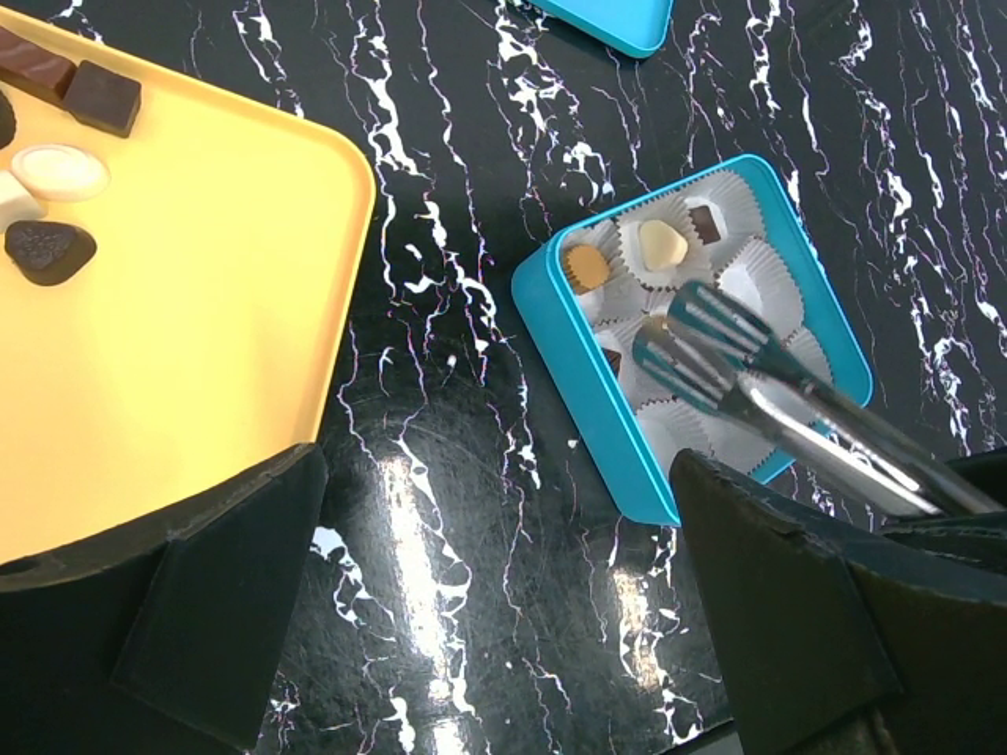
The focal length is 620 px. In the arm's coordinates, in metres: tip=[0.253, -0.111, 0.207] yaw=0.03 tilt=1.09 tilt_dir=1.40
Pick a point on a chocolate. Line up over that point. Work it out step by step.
Chocolate: pixel (103, 98)
Spot straight below the gripper: (366, 481)
Gap right in the picture ≈ -0.140 m
Gap up in the picture ≈ 0.179 m
Picture right, in the arm's axes = (cos(yaw), sin(yaw)) = (cos(0.03), sin(0.03)) = (1.000, 0.030)
Picture up, in the arm's axes = (-sin(yaw), cos(yaw)) = (-0.030, 1.000)
Move = gap right × picture right + gap up × picture up = -0.140 × (1.000, 0.030) + 0.179 × (-0.030, 1.000) = (-0.145, 0.175) m
Goal = tip + move = (0.253, -0.111) + (-0.145, 0.175) = (0.108, 0.064) m
Length of the move = √((-0.145)² + 0.175²) = 0.227 m
Already lined up (within 0.02 m)? 0.227 ≥ 0.02, so no
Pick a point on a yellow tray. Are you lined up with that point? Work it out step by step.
Yellow tray: pixel (173, 365)
Spot straight below the gripper: (366, 481)
Gap right in the picture ≈ -0.098 m
Gap up in the picture ≈ 0.055 m
Picture right, in the arm's axes = (cos(yaw), sin(yaw)) = (cos(0.03), sin(0.03)) = (1.000, 0.030)
Picture up, in the arm's axes = (-sin(yaw), cos(yaw)) = (-0.030, 1.000)
Move = gap right × picture right + gap up × picture up = -0.098 × (1.000, 0.030) + 0.055 × (-0.030, 1.000) = (-0.100, 0.052) m
Goal = tip + move = (0.253, -0.111) + (-0.100, 0.052) = (0.153, -0.059) m
Length of the move = √((-0.100)² + 0.052²) = 0.113 m
Lined up (within 0.02 m)? 0.113 ≥ 0.02, so no
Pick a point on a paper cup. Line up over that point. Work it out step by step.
Paper cup: pixel (757, 279)
Spot straight below the gripper: (366, 481)
Gap right in the picture ≈ 0.251 m
Gap up in the picture ≈ 0.141 m
Picture right, in the arm's axes = (cos(yaw), sin(yaw)) = (cos(0.03), sin(0.03)) = (1.000, 0.030)
Picture up, in the arm's axes = (-sin(yaw), cos(yaw)) = (-0.030, 1.000)
Move = gap right × picture right + gap up × picture up = 0.251 × (1.000, 0.030) + 0.141 × (-0.030, 1.000) = (0.247, 0.149) m
Goal = tip + move = (0.253, -0.111) + (0.247, 0.149) = (0.500, 0.038) m
Length of the move = √(0.247² + 0.149²) = 0.288 m
Already lined up (within 0.02 m)? 0.288 ≥ 0.02, so no
